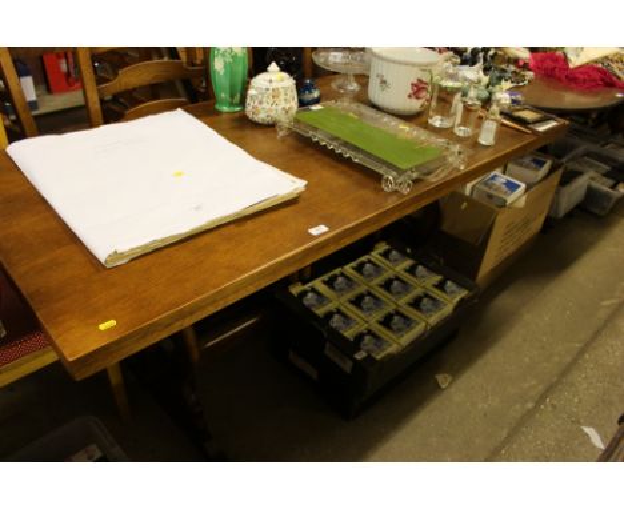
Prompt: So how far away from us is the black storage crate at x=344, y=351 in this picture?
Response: 180 centimetres.

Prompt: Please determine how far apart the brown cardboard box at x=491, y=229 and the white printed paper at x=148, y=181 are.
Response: 119 centimetres.

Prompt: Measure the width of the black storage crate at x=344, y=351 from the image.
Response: 39 centimetres.

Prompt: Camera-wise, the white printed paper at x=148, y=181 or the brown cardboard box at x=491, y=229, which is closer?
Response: The white printed paper.

